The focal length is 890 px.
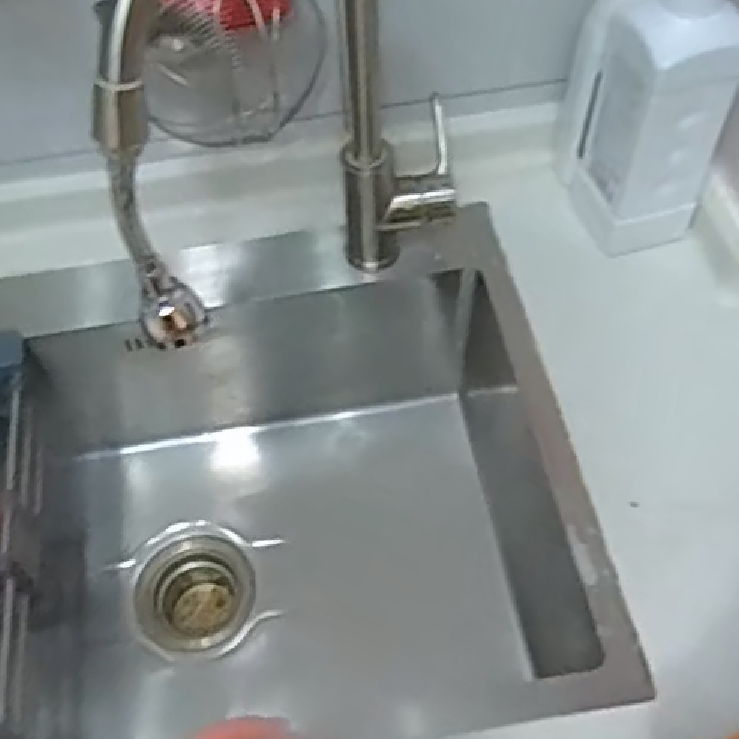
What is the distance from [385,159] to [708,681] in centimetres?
43.7

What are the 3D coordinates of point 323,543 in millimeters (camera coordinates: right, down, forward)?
(-48, 178, 911)

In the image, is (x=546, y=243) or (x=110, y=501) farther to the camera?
(x=110, y=501)

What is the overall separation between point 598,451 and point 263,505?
375mm

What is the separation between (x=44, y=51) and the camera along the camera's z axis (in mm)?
805

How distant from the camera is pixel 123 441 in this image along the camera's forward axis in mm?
892

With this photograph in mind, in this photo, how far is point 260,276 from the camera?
2.811 feet

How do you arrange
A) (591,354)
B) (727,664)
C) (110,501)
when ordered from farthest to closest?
(110,501)
(591,354)
(727,664)

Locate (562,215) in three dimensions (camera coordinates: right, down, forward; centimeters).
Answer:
(17.5, -14.0, 81.1)

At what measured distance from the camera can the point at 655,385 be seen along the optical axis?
71.7 centimetres

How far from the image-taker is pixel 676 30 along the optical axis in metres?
0.620

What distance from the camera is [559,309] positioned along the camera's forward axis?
0.747 metres

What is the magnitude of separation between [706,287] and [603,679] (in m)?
0.350

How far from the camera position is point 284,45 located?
26.80 inches

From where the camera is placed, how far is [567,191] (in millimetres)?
823

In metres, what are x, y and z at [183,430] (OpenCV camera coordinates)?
(-0.193, 0.064, 0.915)

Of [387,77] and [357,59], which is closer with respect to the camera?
[357,59]

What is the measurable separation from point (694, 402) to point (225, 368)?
1.518 feet

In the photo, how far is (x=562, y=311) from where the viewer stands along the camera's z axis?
745mm

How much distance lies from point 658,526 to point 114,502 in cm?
51.7

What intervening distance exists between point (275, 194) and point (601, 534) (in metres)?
0.428

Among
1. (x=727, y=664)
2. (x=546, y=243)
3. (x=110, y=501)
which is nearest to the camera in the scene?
(x=727, y=664)

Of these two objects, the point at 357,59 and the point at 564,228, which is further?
the point at 564,228
